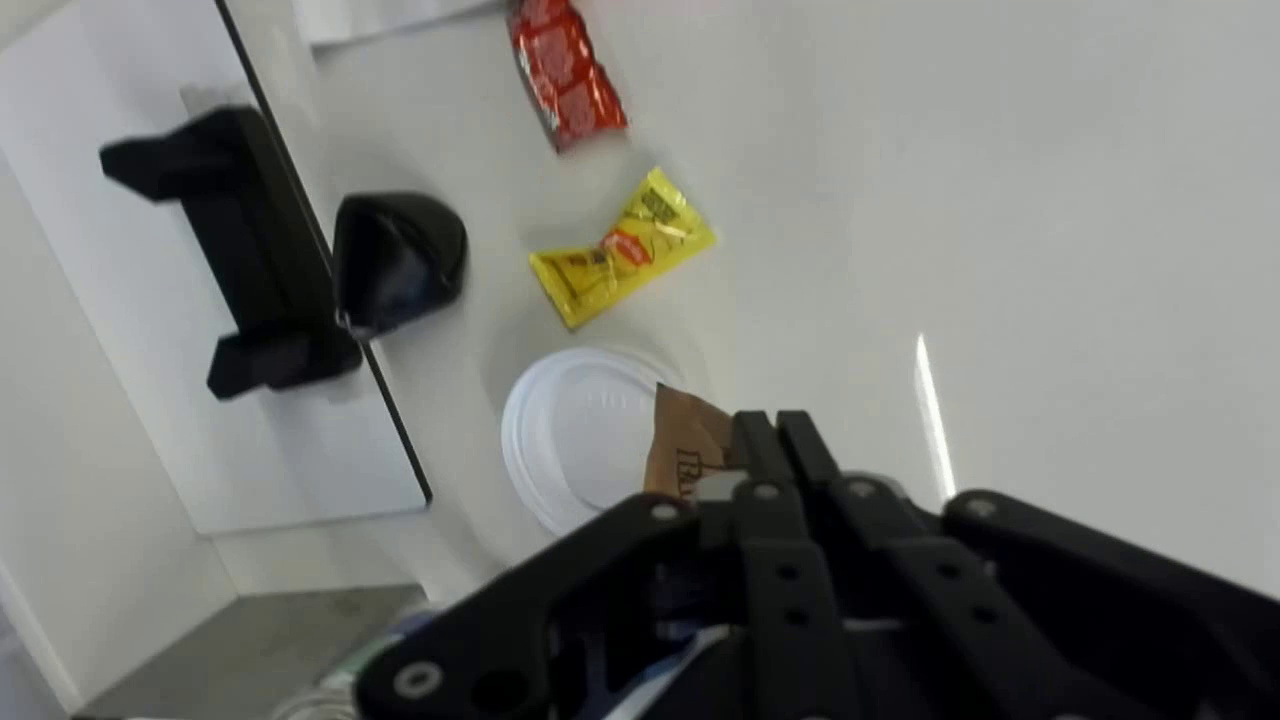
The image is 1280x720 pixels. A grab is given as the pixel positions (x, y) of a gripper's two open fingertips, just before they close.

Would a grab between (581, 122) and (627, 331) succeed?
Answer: No

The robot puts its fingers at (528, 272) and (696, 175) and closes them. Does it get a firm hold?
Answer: Yes

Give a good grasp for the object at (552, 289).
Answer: [[532, 277], [703, 187]]

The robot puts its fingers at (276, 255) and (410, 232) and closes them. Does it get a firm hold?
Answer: No

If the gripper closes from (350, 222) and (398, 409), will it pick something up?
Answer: No

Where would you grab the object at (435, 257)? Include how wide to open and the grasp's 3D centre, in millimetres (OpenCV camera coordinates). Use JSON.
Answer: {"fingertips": [[380, 153], [424, 354]], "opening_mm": 88, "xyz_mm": [-104, -46, 320]}

